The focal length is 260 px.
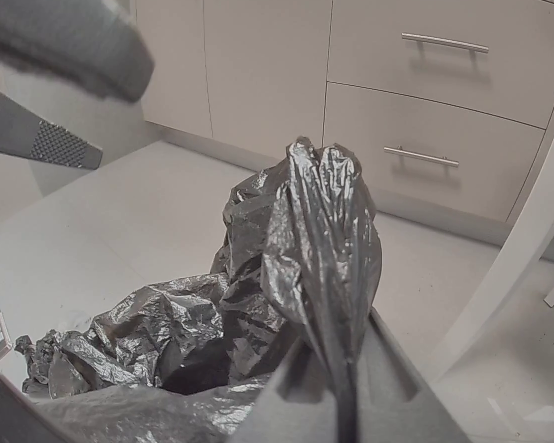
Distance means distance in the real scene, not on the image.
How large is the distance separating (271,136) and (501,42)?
0.559m

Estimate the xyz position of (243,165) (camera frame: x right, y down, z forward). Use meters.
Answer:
(-0.118, -0.185, 0.874)

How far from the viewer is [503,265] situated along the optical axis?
159 millimetres

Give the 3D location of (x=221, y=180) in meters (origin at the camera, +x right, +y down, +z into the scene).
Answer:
(-0.177, -0.124, 0.821)

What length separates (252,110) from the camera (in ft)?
2.102

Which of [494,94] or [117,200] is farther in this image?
[117,200]

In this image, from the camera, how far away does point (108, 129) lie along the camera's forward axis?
0.873 metres

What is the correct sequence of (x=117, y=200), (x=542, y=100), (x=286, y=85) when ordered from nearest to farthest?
(x=542, y=100)
(x=286, y=85)
(x=117, y=200)

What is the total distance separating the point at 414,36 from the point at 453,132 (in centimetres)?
19.9

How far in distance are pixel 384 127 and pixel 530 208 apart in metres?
0.394

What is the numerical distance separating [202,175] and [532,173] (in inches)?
35.20

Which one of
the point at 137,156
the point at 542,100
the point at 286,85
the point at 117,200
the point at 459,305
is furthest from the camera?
the point at 137,156

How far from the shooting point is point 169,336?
0.172 meters

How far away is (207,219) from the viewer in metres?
0.680

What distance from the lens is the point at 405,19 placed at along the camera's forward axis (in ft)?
1.055

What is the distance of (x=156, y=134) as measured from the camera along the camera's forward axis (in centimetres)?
105.9

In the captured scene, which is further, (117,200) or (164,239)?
(117,200)

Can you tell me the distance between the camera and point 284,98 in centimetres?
56.5

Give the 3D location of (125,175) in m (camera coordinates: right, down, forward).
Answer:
(-0.537, -0.138, 0.864)

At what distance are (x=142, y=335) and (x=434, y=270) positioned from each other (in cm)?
54.2

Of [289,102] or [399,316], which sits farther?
[289,102]

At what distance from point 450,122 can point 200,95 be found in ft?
2.237

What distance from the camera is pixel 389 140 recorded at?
0.481 m
